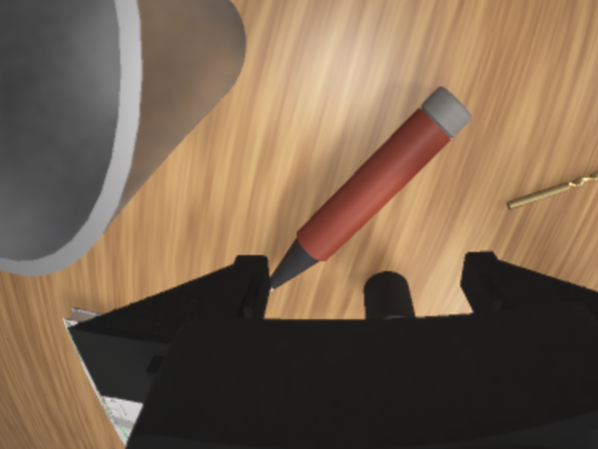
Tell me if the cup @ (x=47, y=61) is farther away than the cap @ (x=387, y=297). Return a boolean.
False
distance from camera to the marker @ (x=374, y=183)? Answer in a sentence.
That's 12.4 centimeters.
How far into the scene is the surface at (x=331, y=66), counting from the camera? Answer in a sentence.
That's 12.2 centimeters.
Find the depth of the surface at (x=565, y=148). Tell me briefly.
Maybe 12.4 centimeters.
